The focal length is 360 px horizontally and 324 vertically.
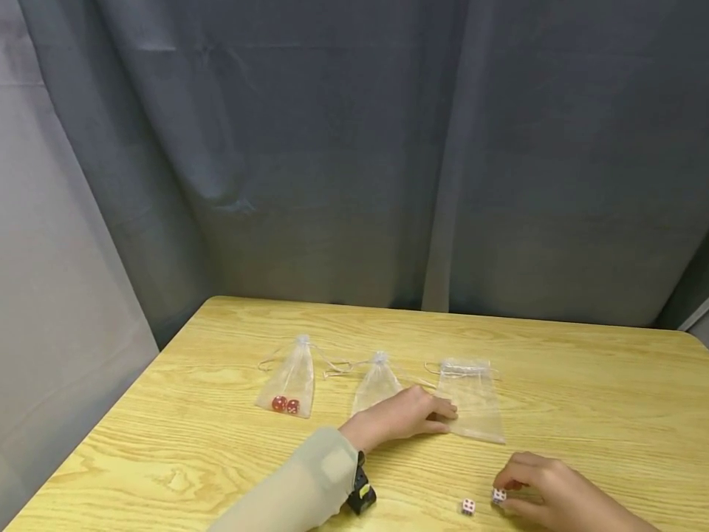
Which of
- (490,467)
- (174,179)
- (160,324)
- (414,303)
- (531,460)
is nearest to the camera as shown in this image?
(531,460)

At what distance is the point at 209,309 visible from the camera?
789 mm

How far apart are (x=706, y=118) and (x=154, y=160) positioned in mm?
818

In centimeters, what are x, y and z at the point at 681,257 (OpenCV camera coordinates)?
(58.7, -1.6, 63.6)

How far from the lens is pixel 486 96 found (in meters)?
0.496

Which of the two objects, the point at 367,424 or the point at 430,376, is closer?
the point at 367,424

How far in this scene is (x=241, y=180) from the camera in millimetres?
606

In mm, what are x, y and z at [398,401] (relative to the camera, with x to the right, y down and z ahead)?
(58, 197, 471)

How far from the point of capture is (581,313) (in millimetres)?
723

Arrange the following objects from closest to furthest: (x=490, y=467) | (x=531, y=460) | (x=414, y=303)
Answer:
1. (x=531, y=460)
2. (x=490, y=467)
3. (x=414, y=303)

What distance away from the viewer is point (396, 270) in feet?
2.318

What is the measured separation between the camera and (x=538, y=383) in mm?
579

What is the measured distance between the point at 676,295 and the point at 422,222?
54.6 centimetres

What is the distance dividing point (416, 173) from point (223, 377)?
495 millimetres

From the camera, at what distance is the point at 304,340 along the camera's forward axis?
1.975ft

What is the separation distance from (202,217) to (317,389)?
0.397 m

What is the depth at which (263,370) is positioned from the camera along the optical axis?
2.066ft

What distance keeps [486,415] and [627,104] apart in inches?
20.51

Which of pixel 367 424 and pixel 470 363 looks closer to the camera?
pixel 367 424

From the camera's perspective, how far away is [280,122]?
1.768 ft

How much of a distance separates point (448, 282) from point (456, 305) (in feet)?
0.241

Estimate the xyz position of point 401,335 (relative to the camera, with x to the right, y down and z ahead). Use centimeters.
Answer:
(9.1, 15.0, 70.0)

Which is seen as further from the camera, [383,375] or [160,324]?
[160,324]
